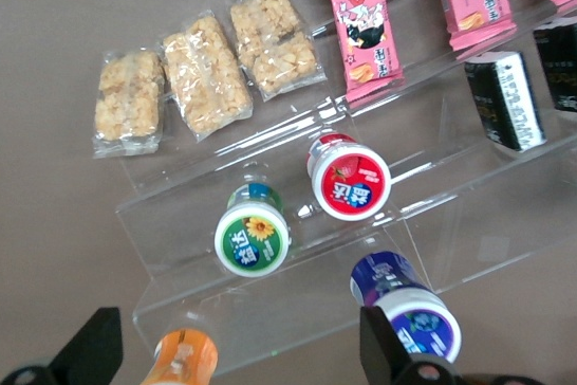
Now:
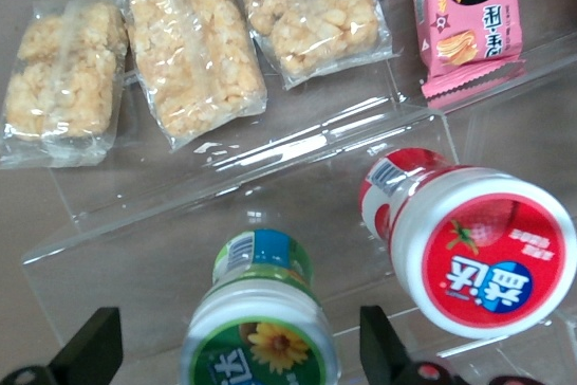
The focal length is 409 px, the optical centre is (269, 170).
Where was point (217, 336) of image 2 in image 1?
[232, 225]
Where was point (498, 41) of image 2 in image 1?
[384, 68]
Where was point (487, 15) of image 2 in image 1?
[376, 54]
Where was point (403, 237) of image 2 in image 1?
[314, 176]
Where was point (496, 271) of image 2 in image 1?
[354, 188]
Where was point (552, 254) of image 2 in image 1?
[378, 179]
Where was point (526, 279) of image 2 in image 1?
[368, 191]
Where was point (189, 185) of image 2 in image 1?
[207, 163]
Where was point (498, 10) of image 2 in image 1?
[382, 50]
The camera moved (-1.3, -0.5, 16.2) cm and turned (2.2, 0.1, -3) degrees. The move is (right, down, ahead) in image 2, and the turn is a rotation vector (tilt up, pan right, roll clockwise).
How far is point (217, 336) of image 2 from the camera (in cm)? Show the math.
Same point in image 1: (232, 225)
Lens distortion: small
Corrected for the turn = (232, 225) rotated by (-2.2, -0.1, 3) degrees = (228, 239)
Disparity in y = 239 - 336 = -97 px
Pixels from centre = 239 - 170 = 69 px
Depth = (focal length * move down - pixels from centre * move ahead) / disparity = (409 * (-0.5) - 69 * 16.2) / (-97) = (-204.5 - 1117.8) / (-97) = -1322.3 / (-97) = 13.6 cm
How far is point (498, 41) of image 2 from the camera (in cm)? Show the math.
Same point in image 1: (384, 68)
Lens distortion: small
Corrected for the turn = (384, 68) rotated by (-2.2, -0.1, 3) degrees = (387, 91)
Disparity in x = 387 - 498 = -111 px
Pixels from centre = 387 - 269 = 118 px
Depth = (focal length * move right - pixels from centre * move ahead) / disparity = (409 * (-1.3) - 118 * 16.2) / (-111) = (-531.7 - 1911.6) / (-111) = -2443.3 / (-111) = 22.0 cm
